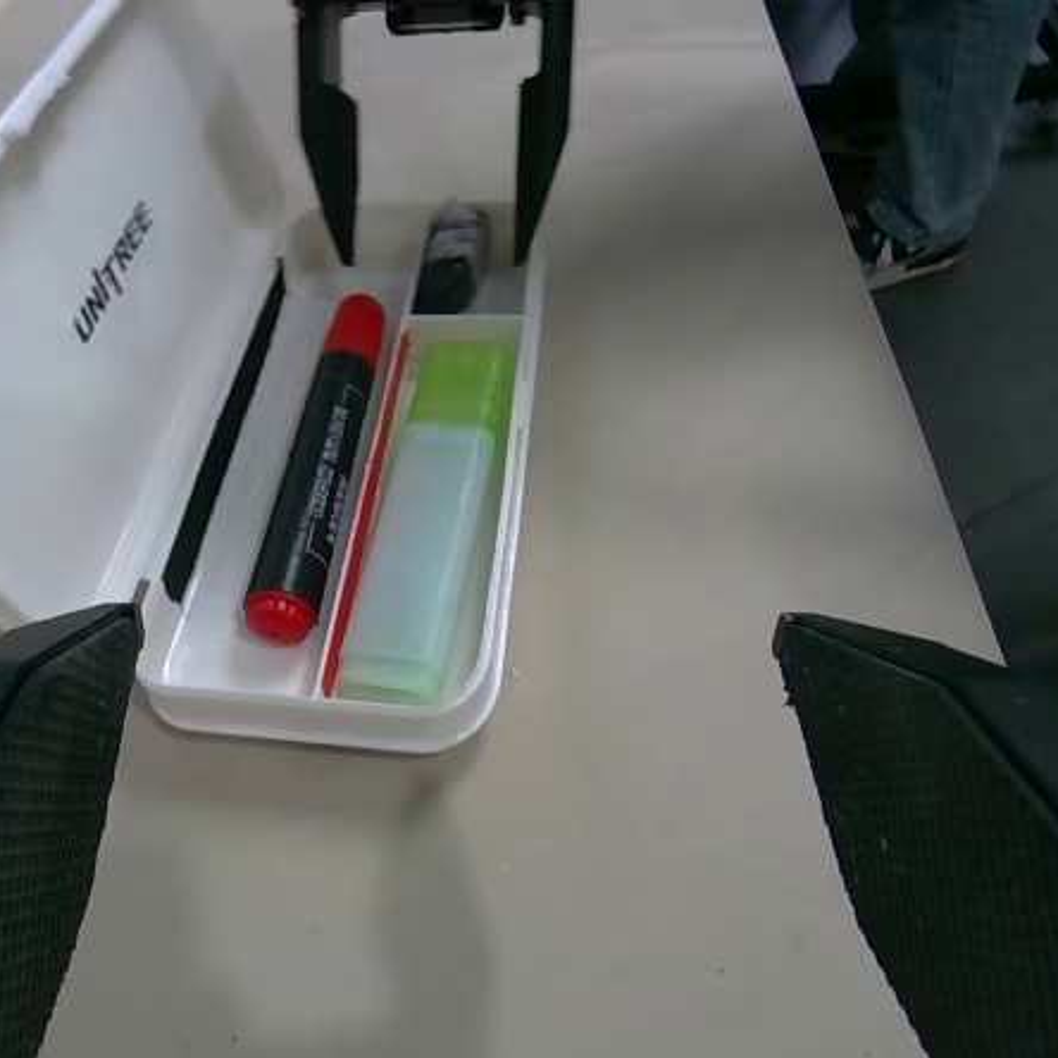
Teleop here, how wide is the red marker so I can set the jaws? Tell me briefly.
Around 0.6 inches across.

Find the distance between the red marker and the camera. Tell me briefly.
9.4 inches or so.

